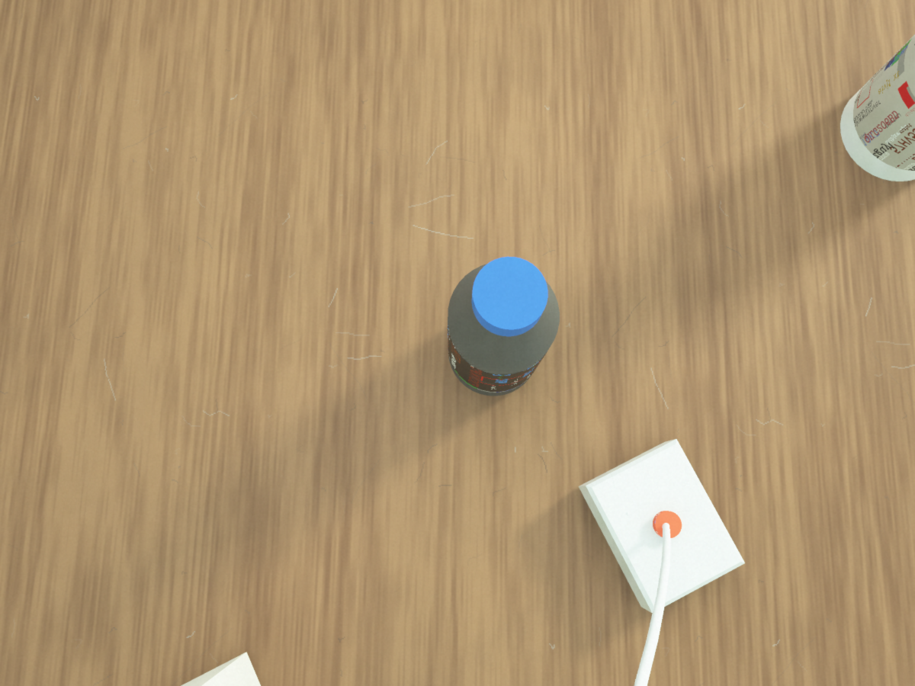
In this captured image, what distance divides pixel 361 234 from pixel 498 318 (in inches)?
6.39

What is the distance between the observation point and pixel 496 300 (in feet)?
0.996

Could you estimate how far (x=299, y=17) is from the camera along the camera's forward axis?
465 mm

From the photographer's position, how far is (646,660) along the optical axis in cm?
23.4

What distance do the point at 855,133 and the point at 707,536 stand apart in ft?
0.809

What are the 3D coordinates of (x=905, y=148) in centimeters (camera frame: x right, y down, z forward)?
(24.3, -10.5, 41.5)

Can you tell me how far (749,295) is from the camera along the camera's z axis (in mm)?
433

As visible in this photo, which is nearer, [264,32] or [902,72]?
[902,72]

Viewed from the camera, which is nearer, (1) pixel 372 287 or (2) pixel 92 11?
(1) pixel 372 287

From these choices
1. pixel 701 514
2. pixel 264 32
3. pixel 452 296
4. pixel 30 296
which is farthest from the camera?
pixel 264 32

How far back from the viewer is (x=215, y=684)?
1.097 feet

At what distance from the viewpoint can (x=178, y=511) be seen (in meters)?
0.406

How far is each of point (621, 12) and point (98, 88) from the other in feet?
1.041

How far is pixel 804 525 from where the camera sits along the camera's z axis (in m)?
0.408

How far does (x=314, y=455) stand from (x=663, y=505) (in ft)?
0.603

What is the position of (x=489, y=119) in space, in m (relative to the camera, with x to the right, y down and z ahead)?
(0.019, -0.132, 0.453)

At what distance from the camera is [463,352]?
1.106ft

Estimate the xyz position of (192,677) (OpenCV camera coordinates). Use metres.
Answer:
(-0.135, 0.171, 0.390)

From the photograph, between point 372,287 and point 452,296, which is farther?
point 372,287

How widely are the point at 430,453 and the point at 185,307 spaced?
160mm

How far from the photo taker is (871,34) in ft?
1.531

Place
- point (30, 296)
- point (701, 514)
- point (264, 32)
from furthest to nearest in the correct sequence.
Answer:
point (264, 32) > point (30, 296) > point (701, 514)

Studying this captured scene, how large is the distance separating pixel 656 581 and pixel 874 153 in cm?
26.9
